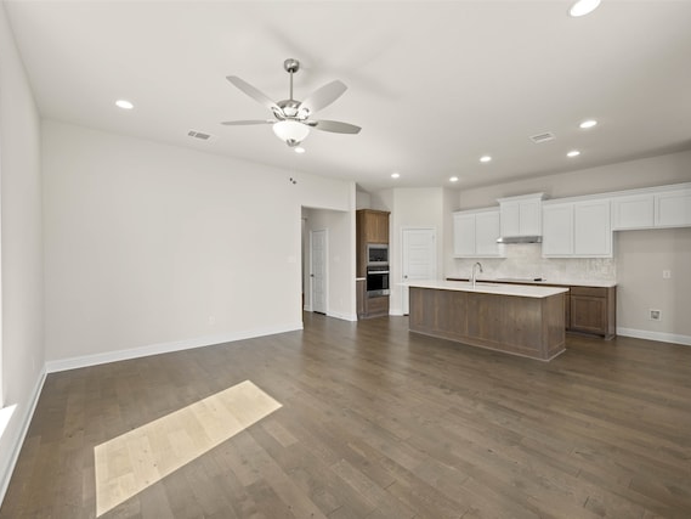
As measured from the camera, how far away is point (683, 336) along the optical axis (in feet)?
17.4

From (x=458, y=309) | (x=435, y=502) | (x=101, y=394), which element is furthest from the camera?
(x=458, y=309)

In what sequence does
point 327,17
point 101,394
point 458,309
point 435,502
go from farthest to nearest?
point 458,309, point 101,394, point 327,17, point 435,502

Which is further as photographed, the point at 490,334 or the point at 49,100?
the point at 490,334

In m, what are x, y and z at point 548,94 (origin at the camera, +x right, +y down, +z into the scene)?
(2.00, -1.64, 3.32)

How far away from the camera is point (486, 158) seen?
18.0 feet

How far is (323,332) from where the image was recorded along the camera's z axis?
5.87 m

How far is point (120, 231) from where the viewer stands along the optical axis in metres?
4.23

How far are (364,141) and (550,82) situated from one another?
86.6 inches

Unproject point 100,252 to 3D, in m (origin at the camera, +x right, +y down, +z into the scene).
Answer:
(-3.17, -0.09, 4.07)

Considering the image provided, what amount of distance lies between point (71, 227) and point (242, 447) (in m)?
3.51

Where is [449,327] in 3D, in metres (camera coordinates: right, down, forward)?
(1.68, 1.11, 5.37)

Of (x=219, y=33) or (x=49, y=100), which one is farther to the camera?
(x=49, y=100)

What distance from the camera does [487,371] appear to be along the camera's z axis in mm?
3960

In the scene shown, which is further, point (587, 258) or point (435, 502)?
point (587, 258)

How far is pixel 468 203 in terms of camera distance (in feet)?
26.2

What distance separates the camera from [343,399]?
316 cm

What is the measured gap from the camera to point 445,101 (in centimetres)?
343

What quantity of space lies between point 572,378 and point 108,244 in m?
5.86

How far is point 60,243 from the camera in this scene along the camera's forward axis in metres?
3.81

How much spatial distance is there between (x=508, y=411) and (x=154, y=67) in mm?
4312

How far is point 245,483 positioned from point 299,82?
3171 mm

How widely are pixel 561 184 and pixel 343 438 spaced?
21.2 ft
